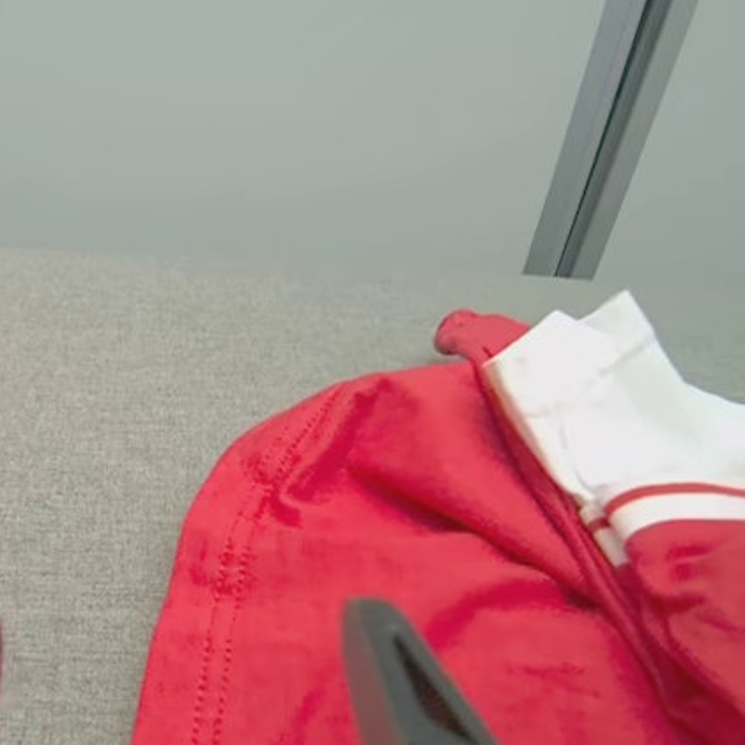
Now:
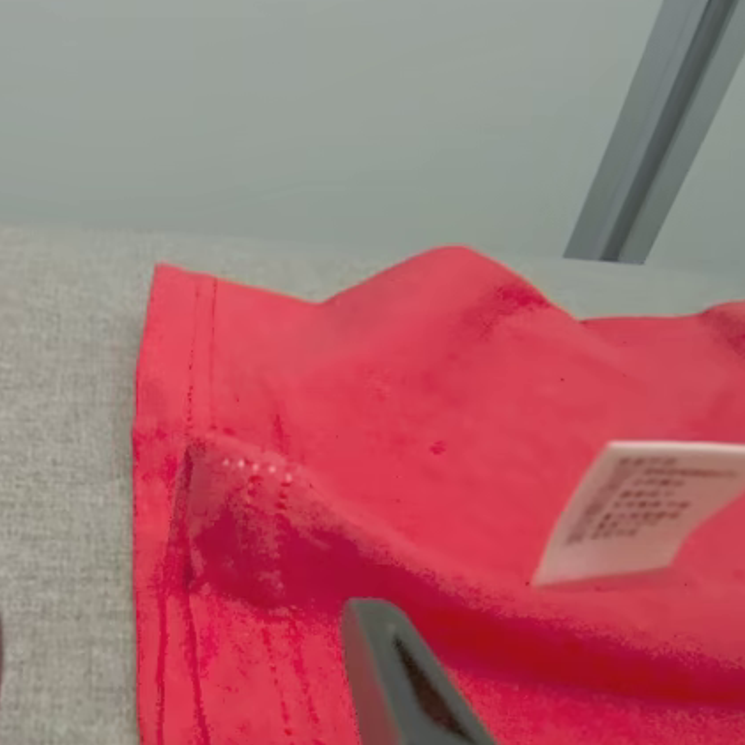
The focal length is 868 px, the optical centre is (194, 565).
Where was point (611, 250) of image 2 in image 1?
[564, 266]
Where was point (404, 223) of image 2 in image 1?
[385, 247]
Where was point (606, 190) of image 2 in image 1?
[552, 216]
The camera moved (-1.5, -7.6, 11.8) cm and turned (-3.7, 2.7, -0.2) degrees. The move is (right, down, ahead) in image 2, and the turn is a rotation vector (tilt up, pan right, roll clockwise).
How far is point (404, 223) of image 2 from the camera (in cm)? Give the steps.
Same point in image 1: (385, 247)
Lens distortion: small
Without the rotation = (385, 247) rotated by (3.7, -2.7, 0.2) degrees = (348, 186)
Shift in x = 348 − 404 = -56 px
Pixels from centre = 348 − 194 = 154 px
Depth = (focal length × move right − pixels from centre × move ahead) ÷ shift = (868 × (-1.5) − 154 × 11.8) ÷ (-56) = (-1302 − 1817.2) ÷ (-56) = -3119.2 ÷ (-56) = 55.7 cm
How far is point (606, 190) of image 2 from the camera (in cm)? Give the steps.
Same point in image 1: (552, 216)
Lens distortion: small
Without the rotation = (552, 216) rotated by (3.7, -2.7, 0.2) degrees = (516, 157)
Shift in x = 516 − 606 = -90 px
Pixels from centre = 516 − 194 = 322 px
Depth = (focal length × move right − pixels from centre × move ahead) ÷ shift = (868 × (-1.5) − 322 × 11.8) ÷ (-90) = (-1302 − 3799.6) ÷ (-90) = -5101.6 ÷ (-90) = 56.7 cm
